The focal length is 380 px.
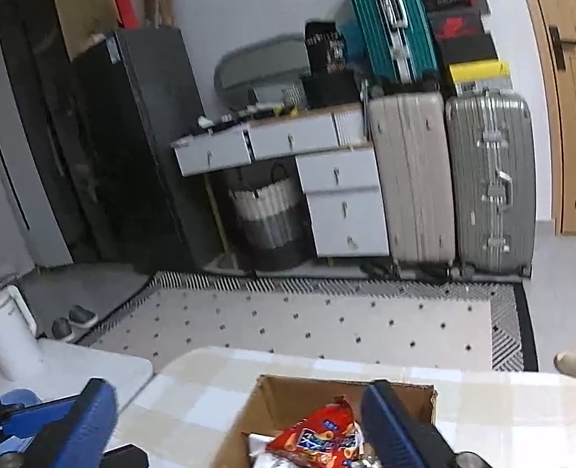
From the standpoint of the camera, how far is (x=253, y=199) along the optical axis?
1.912m

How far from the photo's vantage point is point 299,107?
1.759 meters

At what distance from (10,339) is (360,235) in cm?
149.9

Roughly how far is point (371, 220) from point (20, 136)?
276.7cm

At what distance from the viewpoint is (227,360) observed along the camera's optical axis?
0.633 metres

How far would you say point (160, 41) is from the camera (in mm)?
2023

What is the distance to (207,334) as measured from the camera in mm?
1613

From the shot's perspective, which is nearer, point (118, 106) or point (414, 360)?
point (414, 360)

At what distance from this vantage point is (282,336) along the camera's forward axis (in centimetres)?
147.4

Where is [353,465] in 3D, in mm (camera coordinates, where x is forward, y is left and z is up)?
(276, -62, -192)

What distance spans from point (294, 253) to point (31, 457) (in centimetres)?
198.7

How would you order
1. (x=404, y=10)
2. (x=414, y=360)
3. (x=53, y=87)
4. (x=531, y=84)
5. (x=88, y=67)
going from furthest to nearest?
(x=53, y=87) > (x=88, y=67) > (x=531, y=84) > (x=404, y=10) > (x=414, y=360)

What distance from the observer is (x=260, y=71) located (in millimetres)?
2082

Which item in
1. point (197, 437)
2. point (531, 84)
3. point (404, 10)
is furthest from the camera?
point (531, 84)

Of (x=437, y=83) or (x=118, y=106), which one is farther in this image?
(x=118, y=106)

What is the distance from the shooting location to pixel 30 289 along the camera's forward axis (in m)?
2.770

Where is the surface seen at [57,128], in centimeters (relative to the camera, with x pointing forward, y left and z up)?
(234.3, 163.4, 82.7)

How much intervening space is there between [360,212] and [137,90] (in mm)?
1357

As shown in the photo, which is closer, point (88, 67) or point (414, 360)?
point (414, 360)

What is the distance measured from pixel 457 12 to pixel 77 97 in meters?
2.212

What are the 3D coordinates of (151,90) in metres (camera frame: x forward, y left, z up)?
(1.979, 0.745, 0.844)

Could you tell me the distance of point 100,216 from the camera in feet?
8.379

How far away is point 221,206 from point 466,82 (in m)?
1.493
